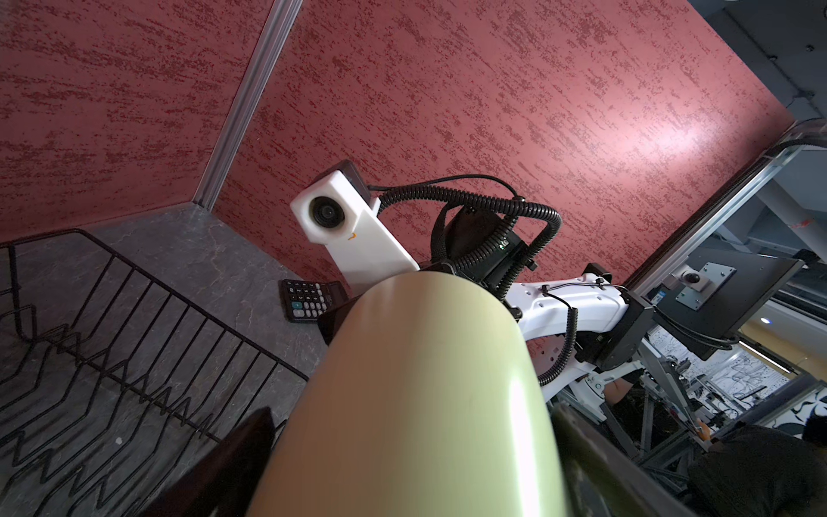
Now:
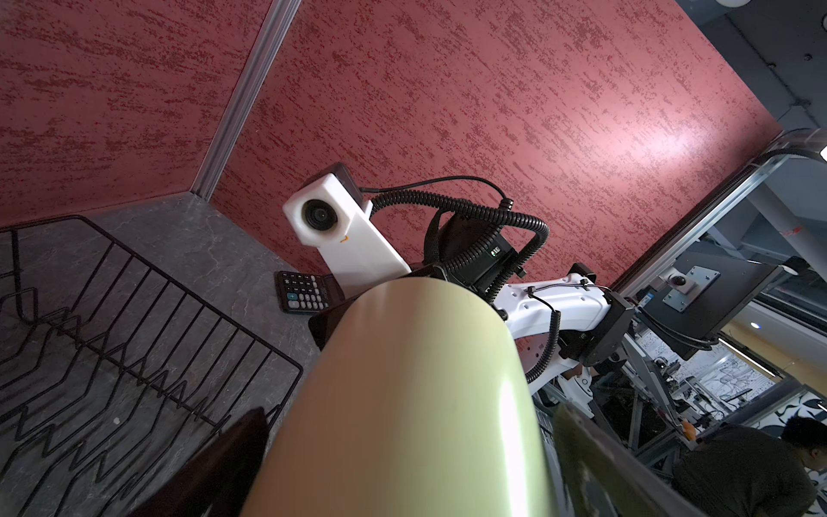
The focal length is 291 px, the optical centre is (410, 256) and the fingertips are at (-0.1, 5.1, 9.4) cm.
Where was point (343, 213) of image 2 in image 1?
[351, 211]
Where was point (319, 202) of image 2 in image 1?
[326, 199]
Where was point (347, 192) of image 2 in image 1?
[354, 189]
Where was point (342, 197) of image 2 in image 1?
[349, 194]
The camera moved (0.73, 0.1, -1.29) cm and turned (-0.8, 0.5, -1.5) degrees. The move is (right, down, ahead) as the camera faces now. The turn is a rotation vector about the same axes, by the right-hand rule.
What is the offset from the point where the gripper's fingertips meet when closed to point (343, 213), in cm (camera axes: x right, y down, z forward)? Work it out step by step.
Same point in image 1: (351, 211)
Lens distortion: small
Corrected for the turn = (351, 211) rotated by (0.8, -0.5, 1.5) degrees = (349, 205)
Disparity in y = 205 - 213 = -8 px, too small to triangulate
Depth by eye ≈ 17.3 cm
Right of the camera ≈ -3.9 cm
Down from the camera ≈ -2.4 cm
Offset = (right, down, depth) - fingertips = (-3.9, -2.4, 17.3) - (-0.1, 5.1, 9.4) = (-3.8, -7.5, 7.9) cm
Between the fingers? no
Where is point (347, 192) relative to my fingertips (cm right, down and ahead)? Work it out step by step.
Same point in image 1: (354, 189)
Lens distortion: small
Corrected for the turn = (354, 189) rotated by (0.8, -0.5, 1.5) degrees = (353, 183)
Disparity in y = 183 - 192 = -9 px, too small to triangulate
Depth by eye ≈ 17.4 cm
Right of the camera ≈ -3.8 cm
Down from the camera ≈ -3.6 cm
Offset = (right, down, depth) - fingertips = (-3.8, -3.6, 17.4) - (-0.1, 5.1, 9.4) = (-3.7, -8.7, 8.0) cm
Between the fingers? no
